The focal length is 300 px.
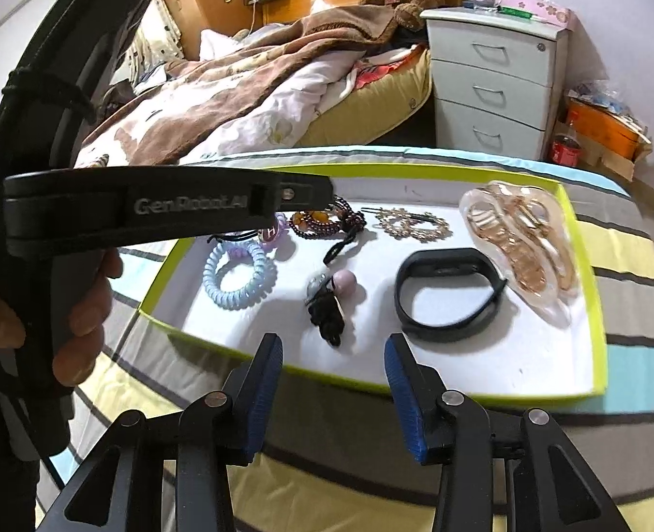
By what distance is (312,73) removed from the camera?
2.023ft

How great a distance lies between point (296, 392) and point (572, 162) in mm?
1015

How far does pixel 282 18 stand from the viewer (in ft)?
4.70

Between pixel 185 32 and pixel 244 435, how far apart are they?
266.7 cm

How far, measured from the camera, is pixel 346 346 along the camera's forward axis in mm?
162

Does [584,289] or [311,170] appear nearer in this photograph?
[584,289]

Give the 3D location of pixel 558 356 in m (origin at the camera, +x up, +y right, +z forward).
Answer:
(-0.051, 0.130, 0.124)

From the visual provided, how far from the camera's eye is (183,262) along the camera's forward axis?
21.3cm

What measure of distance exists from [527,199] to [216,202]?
0.16 meters

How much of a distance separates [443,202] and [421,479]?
0.602 feet

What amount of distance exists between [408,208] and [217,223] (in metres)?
0.17

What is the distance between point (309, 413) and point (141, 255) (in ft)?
0.78

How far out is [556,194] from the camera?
6.37 inches

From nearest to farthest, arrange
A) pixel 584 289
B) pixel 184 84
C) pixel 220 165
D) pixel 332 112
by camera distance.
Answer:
pixel 584 289, pixel 220 165, pixel 332 112, pixel 184 84

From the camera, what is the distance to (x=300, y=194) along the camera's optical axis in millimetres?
135

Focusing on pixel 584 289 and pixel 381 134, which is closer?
pixel 584 289

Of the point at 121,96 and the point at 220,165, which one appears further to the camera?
the point at 121,96

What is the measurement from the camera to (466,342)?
5.73 inches

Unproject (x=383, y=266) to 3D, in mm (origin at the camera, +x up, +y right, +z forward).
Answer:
(-1, 36, 188)

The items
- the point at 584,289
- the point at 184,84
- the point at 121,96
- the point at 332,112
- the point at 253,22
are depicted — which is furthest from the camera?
the point at 121,96

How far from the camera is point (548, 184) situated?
6.41 inches

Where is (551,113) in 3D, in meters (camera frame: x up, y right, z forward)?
(0.446, 0.652, 0.596)

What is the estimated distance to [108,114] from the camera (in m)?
1.55
